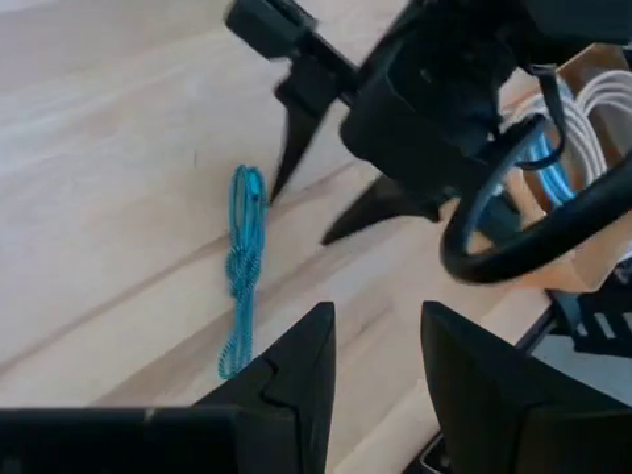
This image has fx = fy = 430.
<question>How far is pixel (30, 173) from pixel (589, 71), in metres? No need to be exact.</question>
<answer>0.55</answer>
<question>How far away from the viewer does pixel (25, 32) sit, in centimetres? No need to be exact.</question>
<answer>28</answer>
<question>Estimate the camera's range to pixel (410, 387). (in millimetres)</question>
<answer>353</answer>
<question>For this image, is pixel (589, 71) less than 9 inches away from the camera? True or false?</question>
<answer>False</answer>
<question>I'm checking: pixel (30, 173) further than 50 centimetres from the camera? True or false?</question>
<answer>False</answer>
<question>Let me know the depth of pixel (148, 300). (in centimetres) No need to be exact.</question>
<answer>28</answer>
